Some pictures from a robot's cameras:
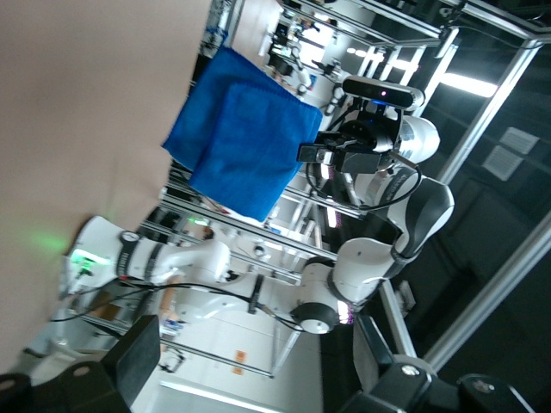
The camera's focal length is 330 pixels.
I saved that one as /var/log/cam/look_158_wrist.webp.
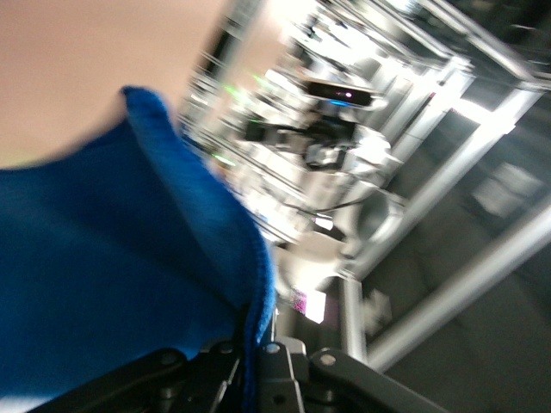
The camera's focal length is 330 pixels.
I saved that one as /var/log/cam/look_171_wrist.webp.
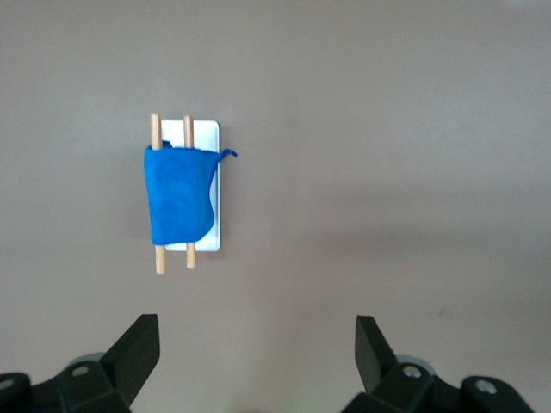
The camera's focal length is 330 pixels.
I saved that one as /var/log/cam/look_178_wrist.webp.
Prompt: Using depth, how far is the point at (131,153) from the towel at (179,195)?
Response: around 18.2 cm

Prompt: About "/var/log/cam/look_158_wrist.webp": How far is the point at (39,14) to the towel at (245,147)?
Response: around 37.7 cm

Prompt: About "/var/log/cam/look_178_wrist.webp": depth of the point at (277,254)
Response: around 64.5 cm

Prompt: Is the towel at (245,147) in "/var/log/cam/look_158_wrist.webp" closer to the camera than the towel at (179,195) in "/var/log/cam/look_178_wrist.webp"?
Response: yes

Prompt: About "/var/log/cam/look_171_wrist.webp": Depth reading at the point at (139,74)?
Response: around 98.1 cm

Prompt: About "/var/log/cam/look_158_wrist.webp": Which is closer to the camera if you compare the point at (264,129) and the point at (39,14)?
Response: the point at (264,129)

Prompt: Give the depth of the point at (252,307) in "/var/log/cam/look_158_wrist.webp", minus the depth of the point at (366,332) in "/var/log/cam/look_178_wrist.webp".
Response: 70.7 cm

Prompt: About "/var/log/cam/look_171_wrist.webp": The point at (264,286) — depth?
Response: around 13.0 cm

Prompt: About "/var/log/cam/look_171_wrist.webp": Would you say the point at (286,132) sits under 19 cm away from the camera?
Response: no

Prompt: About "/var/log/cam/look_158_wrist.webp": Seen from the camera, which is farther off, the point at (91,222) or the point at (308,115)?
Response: the point at (91,222)

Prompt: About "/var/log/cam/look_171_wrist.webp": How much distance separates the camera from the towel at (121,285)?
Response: around 16.0 cm

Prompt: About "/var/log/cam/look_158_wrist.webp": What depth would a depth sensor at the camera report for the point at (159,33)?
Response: around 90.5 cm

